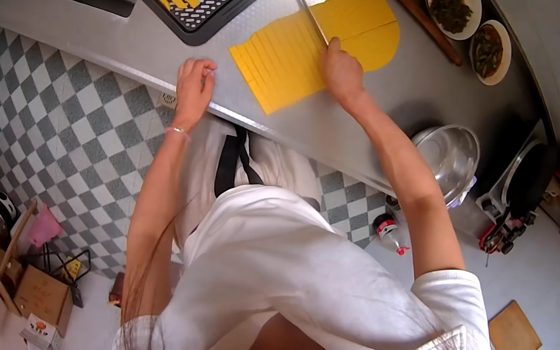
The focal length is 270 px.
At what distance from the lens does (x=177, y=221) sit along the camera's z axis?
0.455 m

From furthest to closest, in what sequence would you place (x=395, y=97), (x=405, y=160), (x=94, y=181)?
(x=94, y=181), (x=395, y=97), (x=405, y=160)

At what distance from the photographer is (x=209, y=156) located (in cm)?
51.1

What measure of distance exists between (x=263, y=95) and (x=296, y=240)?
32.3cm

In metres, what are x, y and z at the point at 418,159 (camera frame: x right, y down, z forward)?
(0.200, -0.022, 0.345)

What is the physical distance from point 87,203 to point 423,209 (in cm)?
191.8

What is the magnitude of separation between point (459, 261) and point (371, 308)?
14.5 centimetres

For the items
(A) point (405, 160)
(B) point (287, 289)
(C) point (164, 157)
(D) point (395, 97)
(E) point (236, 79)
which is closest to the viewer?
(B) point (287, 289)

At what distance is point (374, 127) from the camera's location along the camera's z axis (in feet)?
1.226

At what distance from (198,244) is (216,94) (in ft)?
0.957

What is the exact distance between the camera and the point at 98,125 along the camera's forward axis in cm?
119.5

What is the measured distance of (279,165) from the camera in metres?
0.500

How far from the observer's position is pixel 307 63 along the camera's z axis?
1.538ft

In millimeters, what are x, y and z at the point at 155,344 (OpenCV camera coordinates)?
(-112, 151, 179)

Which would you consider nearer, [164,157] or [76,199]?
[164,157]

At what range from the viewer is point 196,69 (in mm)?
421

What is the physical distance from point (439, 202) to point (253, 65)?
0.390 meters

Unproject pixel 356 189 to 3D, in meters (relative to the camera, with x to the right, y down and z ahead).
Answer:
(0.493, 0.093, 1.662)

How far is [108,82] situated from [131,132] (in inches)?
11.94

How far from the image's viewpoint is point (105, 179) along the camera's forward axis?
139.7 cm

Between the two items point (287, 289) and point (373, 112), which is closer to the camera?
point (287, 289)

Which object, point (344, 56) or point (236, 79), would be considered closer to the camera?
point (344, 56)

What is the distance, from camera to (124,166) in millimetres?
1359
